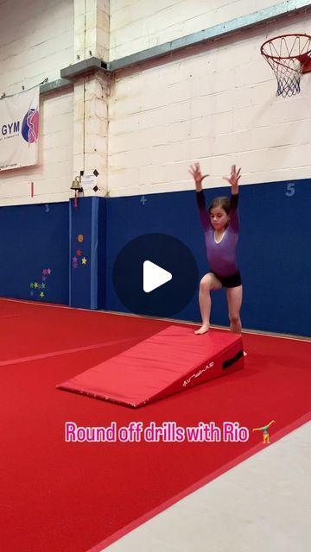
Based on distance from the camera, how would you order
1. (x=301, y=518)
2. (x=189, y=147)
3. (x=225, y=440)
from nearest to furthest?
(x=301, y=518), (x=225, y=440), (x=189, y=147)

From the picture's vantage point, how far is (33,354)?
3662 millimetres

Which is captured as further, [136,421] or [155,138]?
[155,138]

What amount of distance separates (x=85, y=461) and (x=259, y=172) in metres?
4.02

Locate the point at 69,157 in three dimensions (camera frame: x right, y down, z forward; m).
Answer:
(-1.31, -1.81, 7.01)

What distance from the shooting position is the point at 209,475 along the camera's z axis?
1.70 m

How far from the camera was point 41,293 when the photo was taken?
7402 mm

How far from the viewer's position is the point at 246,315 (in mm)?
5152

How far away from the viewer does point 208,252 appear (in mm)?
3705

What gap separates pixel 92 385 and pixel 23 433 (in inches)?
25.5

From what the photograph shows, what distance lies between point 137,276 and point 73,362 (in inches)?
114

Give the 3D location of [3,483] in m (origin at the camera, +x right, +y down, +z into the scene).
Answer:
(-0.54, 0.74, 1.65)

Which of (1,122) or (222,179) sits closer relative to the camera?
(222,179)

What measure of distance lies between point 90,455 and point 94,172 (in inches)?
199

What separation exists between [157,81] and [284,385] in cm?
457

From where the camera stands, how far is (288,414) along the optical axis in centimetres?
237

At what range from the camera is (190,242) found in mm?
5613

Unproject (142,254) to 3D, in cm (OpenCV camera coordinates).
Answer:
(-17, -28, 613)

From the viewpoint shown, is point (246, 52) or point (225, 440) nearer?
point (225, 440)

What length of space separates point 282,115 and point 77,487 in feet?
14.6

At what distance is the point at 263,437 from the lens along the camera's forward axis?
2.05 meters

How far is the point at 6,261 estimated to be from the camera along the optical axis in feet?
26.0

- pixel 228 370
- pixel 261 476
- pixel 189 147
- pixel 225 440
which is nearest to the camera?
pixel 261 476
